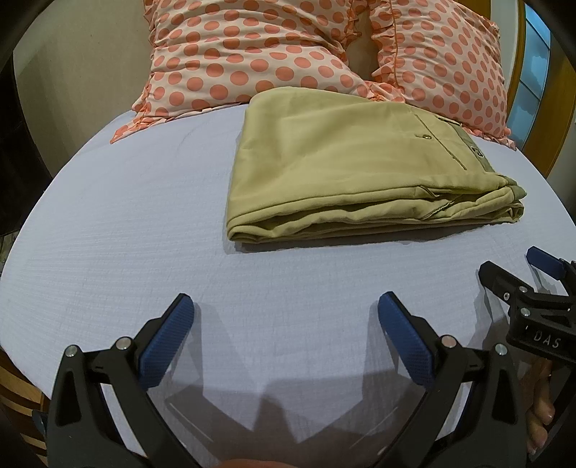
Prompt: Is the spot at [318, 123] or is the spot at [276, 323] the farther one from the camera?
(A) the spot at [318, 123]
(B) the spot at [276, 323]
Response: A

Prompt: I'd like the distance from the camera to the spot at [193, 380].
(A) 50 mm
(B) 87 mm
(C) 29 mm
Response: B

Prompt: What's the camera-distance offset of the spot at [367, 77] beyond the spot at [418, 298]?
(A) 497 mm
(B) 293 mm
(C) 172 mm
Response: B

